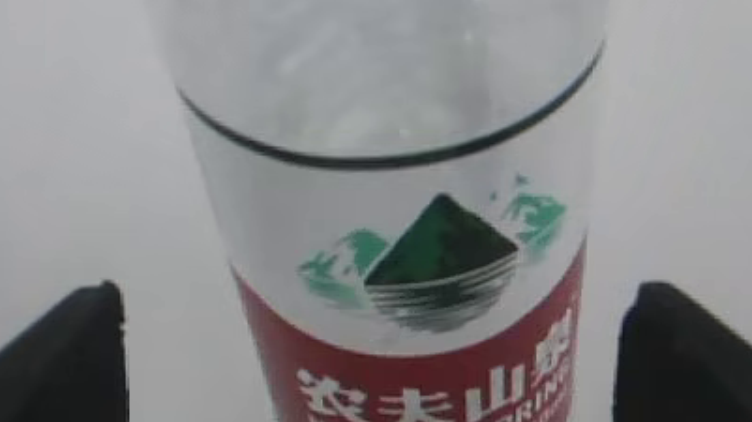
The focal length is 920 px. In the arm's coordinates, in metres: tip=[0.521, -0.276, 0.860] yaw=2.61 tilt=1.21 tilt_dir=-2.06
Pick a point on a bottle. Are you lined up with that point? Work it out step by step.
Bottle: pixel (398, 254)
Going straight down, the gripper lands at: (373, 363)
Gap right in the image ≈ 0.005 m
Gap up in the image ≈ 0.004 m
Image right, in the arm's axes = (cos(yaw), sin(yaw)) = (cos(2.61), sin(2.61)) = (-0.862, 0.507)
Image up, in the arm's axes = (-sin(yaw), cos(yaw)) = (-0.507, -0.862)
Move = gap right × image right + gap up × image up = 0.005 × (-0.862, 0.507) + 0.004 × (-0.507, -0.862) = (-0.006, -0.001) m
New position = tip + move = (0.521, -0.276) + (-0.006, -0.001) = (0.515, -0.277) m
Distance to move = √((-0.006)² + (-0.001)²) = 0.006 m
Lined up (within 0.02 m)? 0.006 < 0.02, so yes
